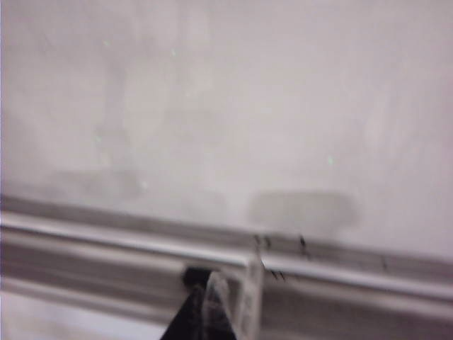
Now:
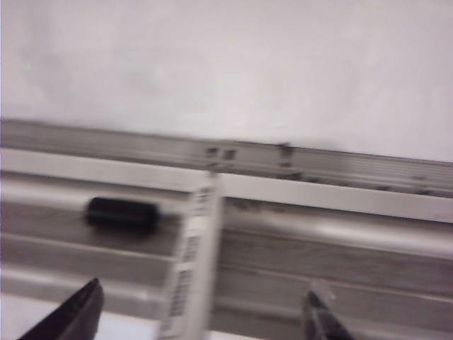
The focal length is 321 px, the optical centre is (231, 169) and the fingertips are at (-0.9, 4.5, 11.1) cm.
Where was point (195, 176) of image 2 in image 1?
[246, 252]
